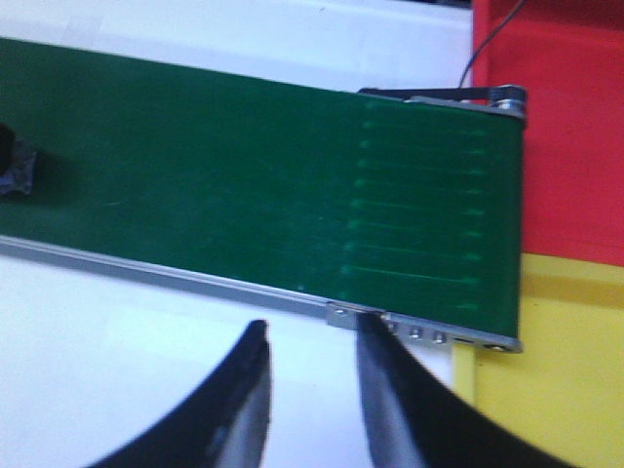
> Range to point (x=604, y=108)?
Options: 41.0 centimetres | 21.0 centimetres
41.0 centimetres
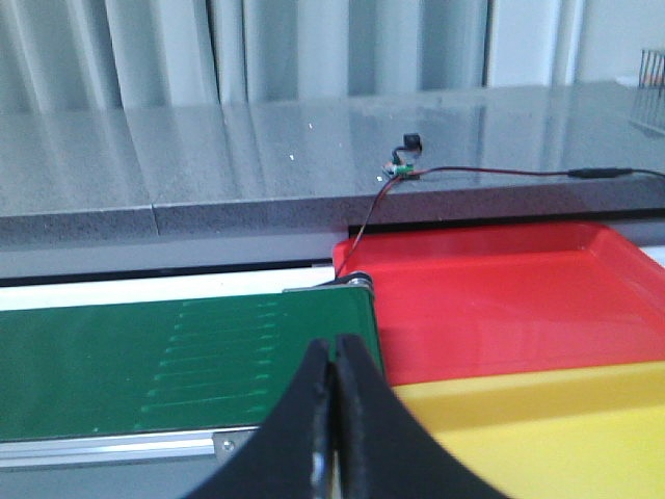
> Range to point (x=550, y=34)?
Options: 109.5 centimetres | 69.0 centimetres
109.5 centimetres
